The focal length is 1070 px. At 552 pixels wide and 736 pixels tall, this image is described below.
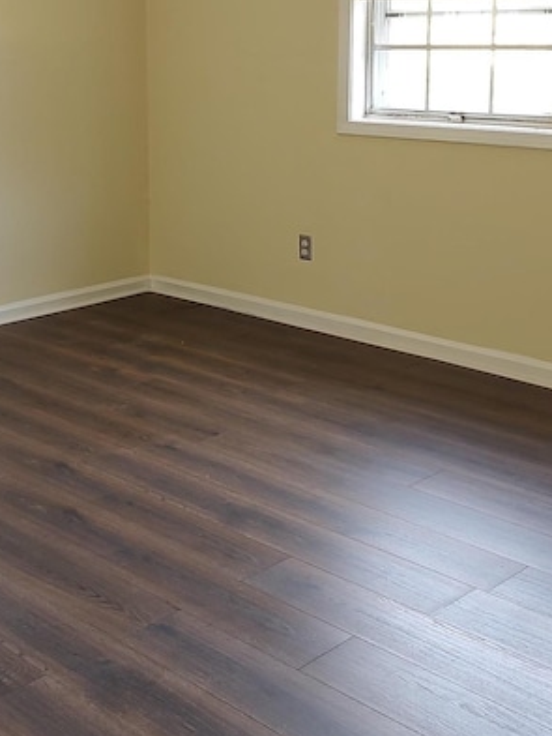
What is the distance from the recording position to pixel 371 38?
4677mm

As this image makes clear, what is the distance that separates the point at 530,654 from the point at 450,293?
2210mm

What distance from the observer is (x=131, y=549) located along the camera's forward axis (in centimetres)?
307

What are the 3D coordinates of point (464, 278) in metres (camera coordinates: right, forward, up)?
(0.79, 4.58, 0.39)

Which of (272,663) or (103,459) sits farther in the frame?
(103,459)

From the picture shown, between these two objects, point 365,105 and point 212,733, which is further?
point 365,105

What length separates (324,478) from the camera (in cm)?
357

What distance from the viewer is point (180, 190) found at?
560cm

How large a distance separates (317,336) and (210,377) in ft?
2.52

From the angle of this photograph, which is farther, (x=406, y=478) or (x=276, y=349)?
(x=276, y=349)

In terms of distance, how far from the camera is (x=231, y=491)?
3.45 meters

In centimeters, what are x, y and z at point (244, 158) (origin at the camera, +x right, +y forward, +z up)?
(-16, 526, 105)

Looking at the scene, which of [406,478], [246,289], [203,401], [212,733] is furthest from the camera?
[246,289]

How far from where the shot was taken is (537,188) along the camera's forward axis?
4266 mm

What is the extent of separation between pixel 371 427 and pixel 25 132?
2.33 meters

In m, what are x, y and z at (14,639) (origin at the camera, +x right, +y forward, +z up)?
(-0.63, 2.63, -0.65)

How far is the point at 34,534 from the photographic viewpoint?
313 cm

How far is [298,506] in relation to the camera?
3.36 meters

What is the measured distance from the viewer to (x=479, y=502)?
3.43 metres

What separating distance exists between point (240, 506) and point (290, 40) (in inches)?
97.9

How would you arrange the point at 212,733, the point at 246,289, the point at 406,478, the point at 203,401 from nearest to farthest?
the point at 212,733, the point at 406,478, the point at 203,401, the point at 246,289

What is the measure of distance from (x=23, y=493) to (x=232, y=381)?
129 centimetres

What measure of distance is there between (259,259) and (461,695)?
313 cm
